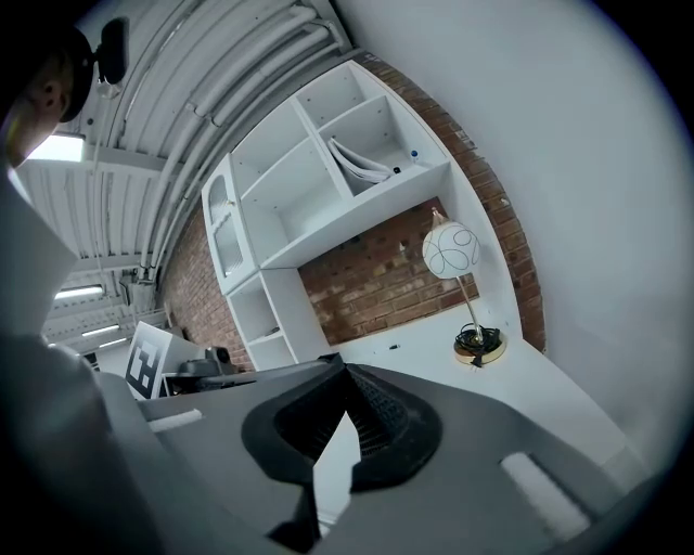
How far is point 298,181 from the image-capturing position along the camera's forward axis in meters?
0.640

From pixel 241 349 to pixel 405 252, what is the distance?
4.733ft

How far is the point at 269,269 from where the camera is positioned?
61.6cm

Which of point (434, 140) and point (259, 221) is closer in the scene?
point (434, 140)

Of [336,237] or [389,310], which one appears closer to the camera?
[336,237]

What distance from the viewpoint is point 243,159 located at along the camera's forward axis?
655mm

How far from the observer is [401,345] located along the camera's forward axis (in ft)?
2.100

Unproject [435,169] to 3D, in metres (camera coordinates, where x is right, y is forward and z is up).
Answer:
(0.229, 0.352, 0.291)

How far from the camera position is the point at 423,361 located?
18.46 inches

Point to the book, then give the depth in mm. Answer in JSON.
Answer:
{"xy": [363, 163], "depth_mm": 406}

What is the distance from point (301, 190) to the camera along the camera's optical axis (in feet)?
2.323

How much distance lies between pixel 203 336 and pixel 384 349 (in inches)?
80.33

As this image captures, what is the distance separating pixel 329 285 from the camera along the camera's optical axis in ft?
2.698

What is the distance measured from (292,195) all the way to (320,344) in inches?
28.03

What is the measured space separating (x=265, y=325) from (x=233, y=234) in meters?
0.468

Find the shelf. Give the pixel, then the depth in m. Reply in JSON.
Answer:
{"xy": [316, 183], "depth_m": 0.704}

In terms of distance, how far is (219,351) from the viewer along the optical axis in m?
0.137

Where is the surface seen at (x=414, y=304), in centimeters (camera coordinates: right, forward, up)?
(29.3, 68.3, -10.2)
